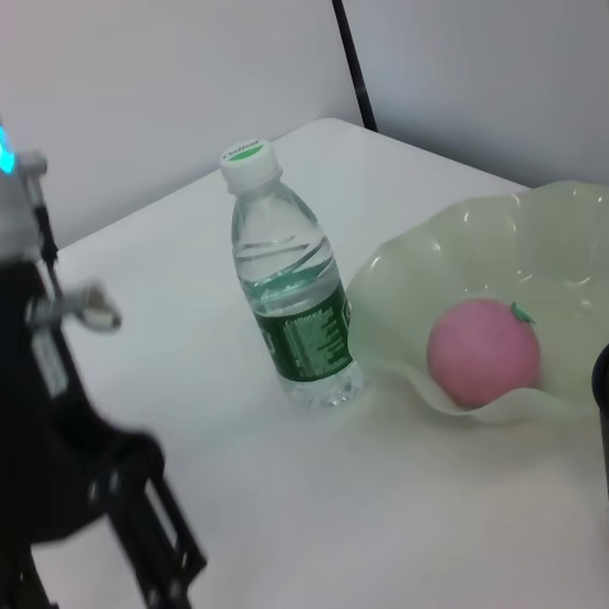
### Is the bottle seen at [296, 298] more than 3 inches in width?
no

### what length is the bottle seen at [296, 298]
about 7.1 inches

### Report the depth value at the bottle seen at [296, 298].
about 17.9 inches

### How far away from the viewer does the green fruit plate seen at [562, 235] sit?
about 20.4 inches

